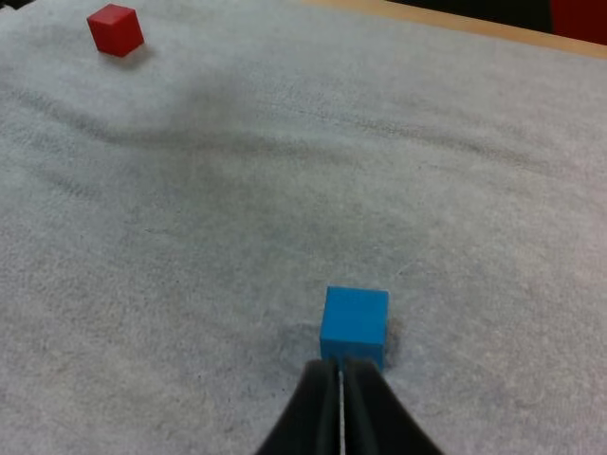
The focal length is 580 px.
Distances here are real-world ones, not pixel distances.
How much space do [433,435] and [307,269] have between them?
0.481 ft

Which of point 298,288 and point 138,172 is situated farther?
point 138,172

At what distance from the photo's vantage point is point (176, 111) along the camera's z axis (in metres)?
0.57

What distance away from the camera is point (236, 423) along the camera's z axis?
0.35 meters

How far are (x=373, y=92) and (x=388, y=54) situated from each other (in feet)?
0.23

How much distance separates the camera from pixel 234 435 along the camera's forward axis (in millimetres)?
347

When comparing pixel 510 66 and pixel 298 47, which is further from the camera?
pixel 298 47

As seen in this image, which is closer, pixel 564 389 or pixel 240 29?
pixel 564 389

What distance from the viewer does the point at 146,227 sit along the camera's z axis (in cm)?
46.5

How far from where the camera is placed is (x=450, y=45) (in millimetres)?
617

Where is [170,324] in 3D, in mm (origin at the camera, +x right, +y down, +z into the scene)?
(-97, 61, 402)

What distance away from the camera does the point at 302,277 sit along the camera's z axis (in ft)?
1.39

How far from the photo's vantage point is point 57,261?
0.45 m

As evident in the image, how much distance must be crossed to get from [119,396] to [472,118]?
1.246 feet

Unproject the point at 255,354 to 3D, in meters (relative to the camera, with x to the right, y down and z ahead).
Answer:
(-0.036, 0.078, 0.382)

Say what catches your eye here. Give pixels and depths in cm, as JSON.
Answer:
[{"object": "small blue cube", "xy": [353, 325], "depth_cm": 35.9}]

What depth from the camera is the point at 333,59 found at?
615mm

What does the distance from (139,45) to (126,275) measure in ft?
1.09
